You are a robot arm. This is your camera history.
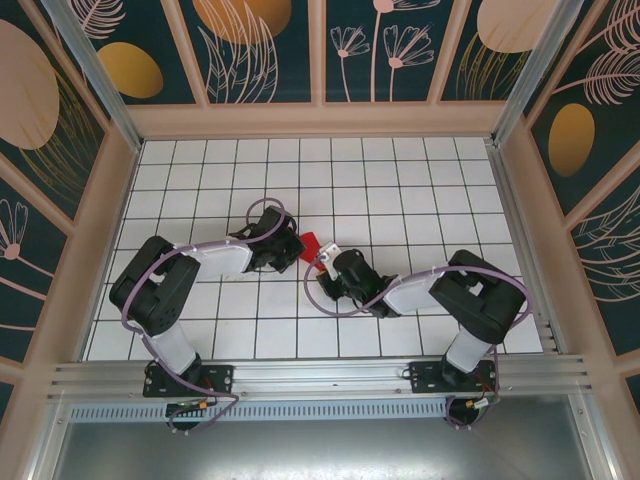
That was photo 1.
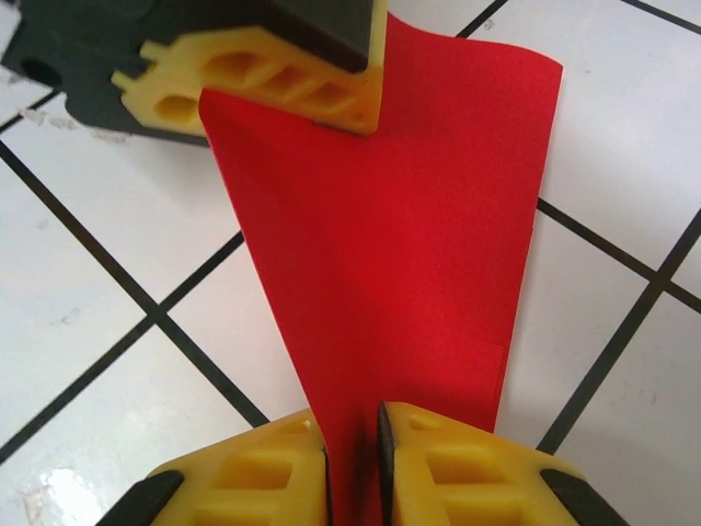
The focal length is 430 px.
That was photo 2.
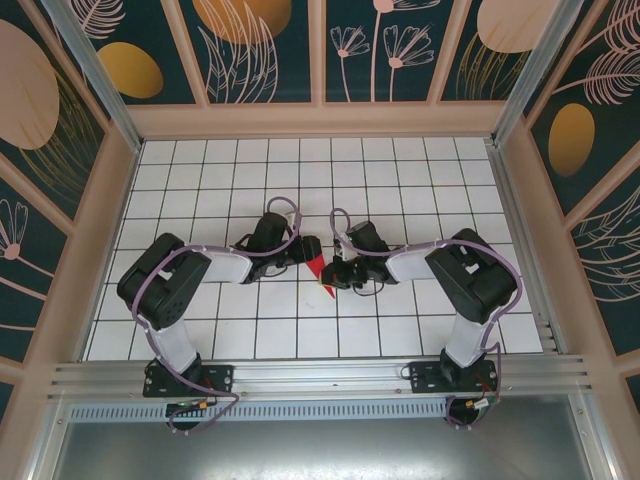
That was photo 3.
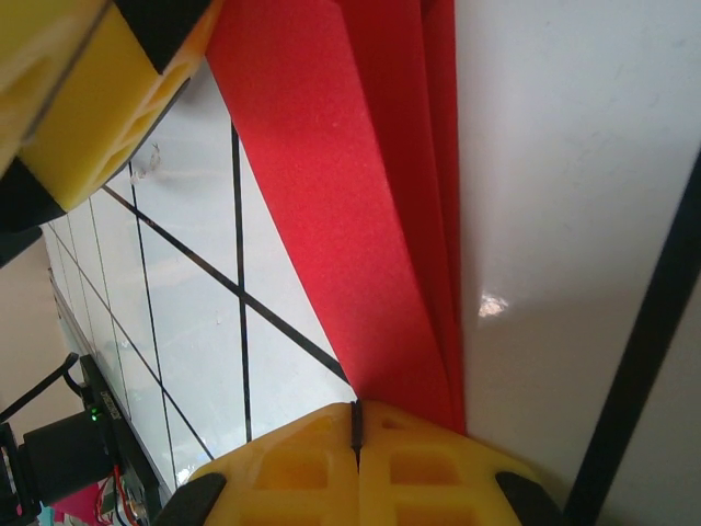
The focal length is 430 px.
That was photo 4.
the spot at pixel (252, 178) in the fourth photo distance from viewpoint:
11.2 cm
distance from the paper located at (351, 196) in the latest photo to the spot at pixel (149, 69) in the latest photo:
3.9 cm
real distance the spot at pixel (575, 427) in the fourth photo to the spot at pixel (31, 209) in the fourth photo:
10.9 cm
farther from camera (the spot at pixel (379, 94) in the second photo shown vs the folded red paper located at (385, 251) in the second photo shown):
the folded red paper located at (385, 251) in the second photo shown
